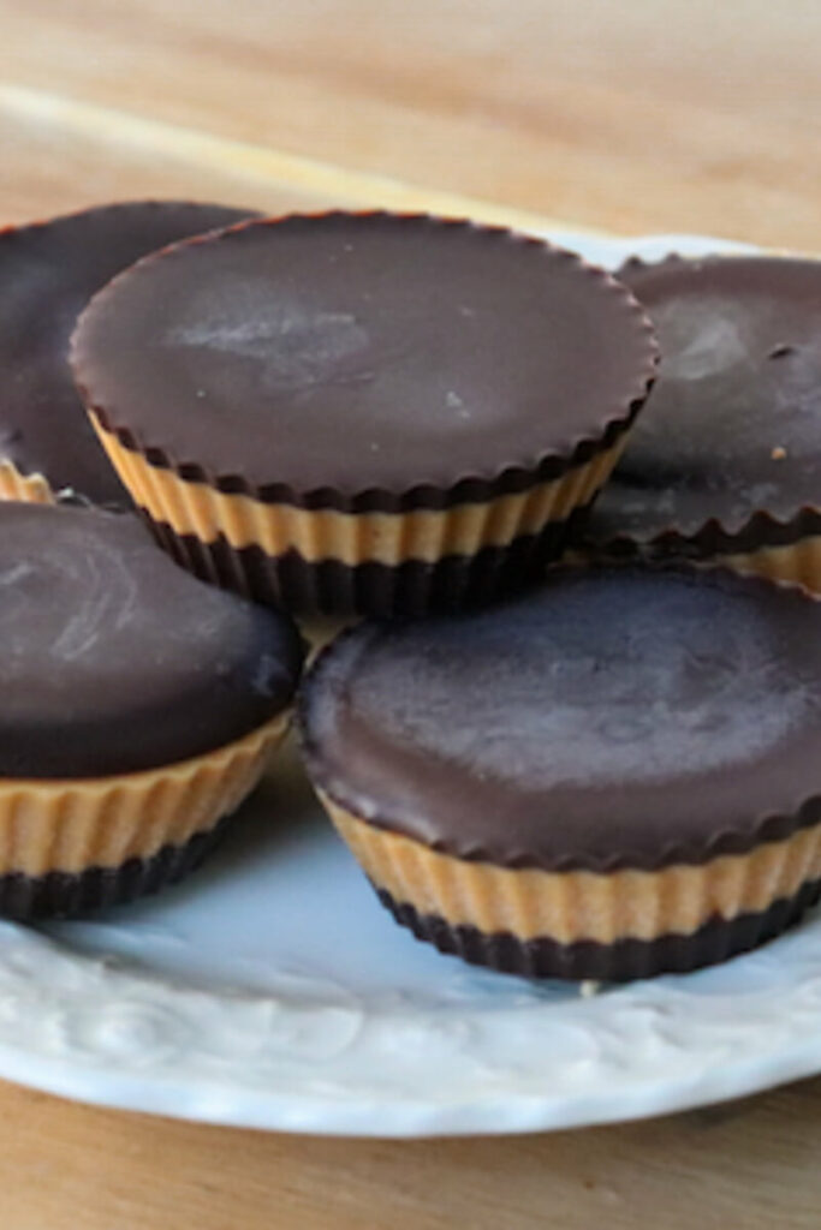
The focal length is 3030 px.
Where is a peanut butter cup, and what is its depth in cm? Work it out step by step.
Location: (363, 405)
Edge pixels: (88, 405), (638, 405)
Size in pixels = 638 - 88 = 550 px
Real size ≈ 6.6 cm
Depth = focal length * real size / size in pixels = 3030 * 6.6 / 550 = 36.4 cm
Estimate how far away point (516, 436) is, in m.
0.354
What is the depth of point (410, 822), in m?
0.334
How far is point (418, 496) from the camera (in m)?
0.348
